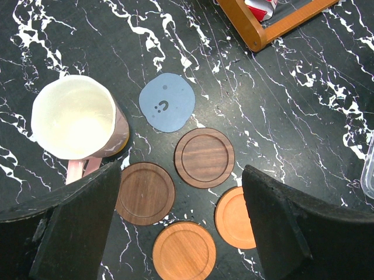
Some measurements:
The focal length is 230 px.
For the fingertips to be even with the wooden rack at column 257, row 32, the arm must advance 24.4 cm.
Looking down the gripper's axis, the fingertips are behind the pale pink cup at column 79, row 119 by 10.2 cm.
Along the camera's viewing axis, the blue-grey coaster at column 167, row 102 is 34.3 cm out.
